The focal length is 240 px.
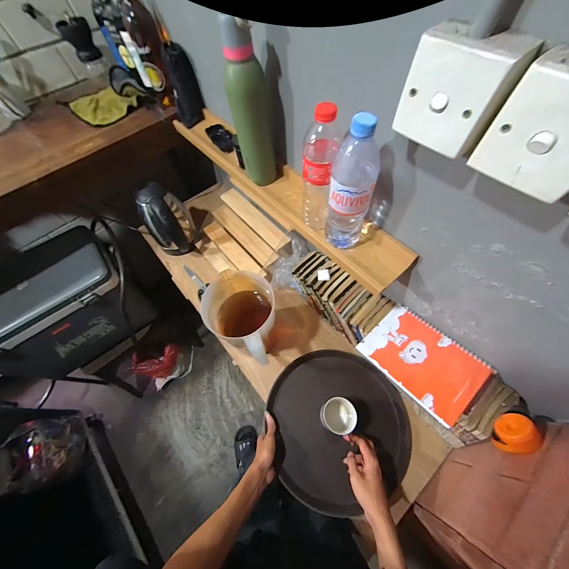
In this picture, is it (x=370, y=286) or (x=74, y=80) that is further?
(x=74, y=80)

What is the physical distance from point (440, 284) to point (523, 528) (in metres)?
0.341

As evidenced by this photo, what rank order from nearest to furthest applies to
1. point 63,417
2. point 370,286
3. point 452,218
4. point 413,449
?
point 452,218 < point 370,286 < point 413,449 < point 63,417

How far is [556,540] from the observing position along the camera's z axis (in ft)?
0.900

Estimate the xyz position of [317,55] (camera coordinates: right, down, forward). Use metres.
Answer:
(0.051, -0.356, 0.375)

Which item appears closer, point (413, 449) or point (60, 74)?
point (413, 449)

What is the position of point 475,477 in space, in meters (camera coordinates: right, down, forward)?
(0.345, 0.349, 0.436)

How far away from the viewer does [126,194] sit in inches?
35.29

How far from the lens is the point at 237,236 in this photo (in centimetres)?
76.3

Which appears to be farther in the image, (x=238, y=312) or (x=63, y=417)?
(x=63, y=417)

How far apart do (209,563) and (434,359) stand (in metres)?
0.493

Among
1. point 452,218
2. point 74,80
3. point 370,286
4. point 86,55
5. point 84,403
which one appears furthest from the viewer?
point 84,403

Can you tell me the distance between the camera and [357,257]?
1.540 ft

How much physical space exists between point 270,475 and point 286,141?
0.708m

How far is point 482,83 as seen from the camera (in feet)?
0.679

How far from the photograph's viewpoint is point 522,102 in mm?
196

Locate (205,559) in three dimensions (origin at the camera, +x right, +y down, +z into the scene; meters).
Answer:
(-0.111, 0.388, 0.340)

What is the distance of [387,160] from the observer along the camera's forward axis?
14.56 inches

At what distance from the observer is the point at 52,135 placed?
0.723 metres

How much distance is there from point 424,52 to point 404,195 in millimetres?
189

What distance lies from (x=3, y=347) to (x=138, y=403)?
2.332ft

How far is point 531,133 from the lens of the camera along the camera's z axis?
20.2 cm

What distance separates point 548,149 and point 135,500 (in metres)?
1.603
